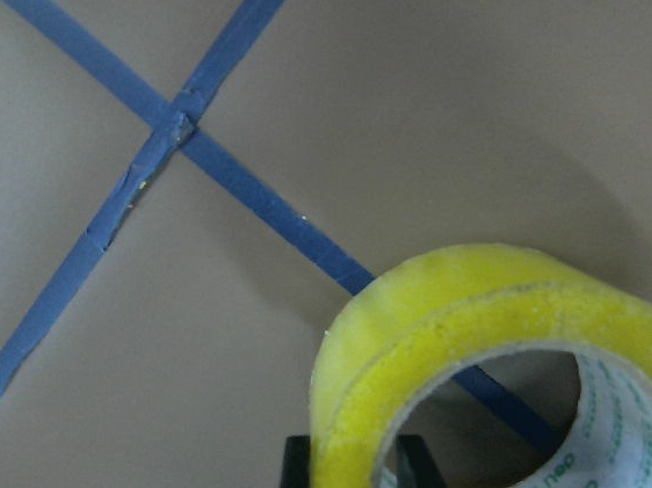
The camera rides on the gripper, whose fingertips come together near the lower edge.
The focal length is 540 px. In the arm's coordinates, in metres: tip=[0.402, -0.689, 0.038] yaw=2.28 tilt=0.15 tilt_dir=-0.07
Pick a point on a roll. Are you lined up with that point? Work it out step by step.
Roll: at (456, 308)
Spot straight below the gripper: (354, 472)
Offset right in the image ≈ 0.025 m
Offset up in the image ≈ 0.055 m
Image right, in the arm's axes = (cos(yaw), sin(yaw)) = (cos(2.28), sin(2.28)) = (-0.651, 0.759)
Image up, in the arm's axes = (-sin(yaw), cos(yaw)) = (-0.759, -0.651)
Move = offset right · image right + offset up · image up = 0.025 · (-0.651, 0.759) + 0.055 · (-0.759, -0.651) = (-0.058, -0.017) m
Goal = tip + move = (0.402, -0.689) + (-0.058, -0.017) = (0.344, -0.706) m
Length of the move = √((-0.058)² + (-0.017)²) = 0.060 m
Lined up (within 0.02 m)? 0.060 ≥ 0.02, so no
